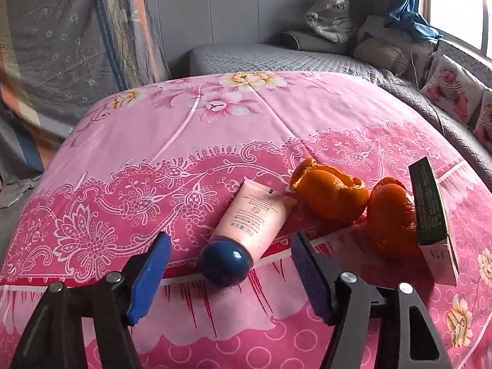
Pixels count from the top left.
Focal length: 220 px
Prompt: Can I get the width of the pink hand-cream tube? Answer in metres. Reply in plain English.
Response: About 0.037 meters.

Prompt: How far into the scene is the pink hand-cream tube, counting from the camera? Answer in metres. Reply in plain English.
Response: I'd estimate 0.151 meters.

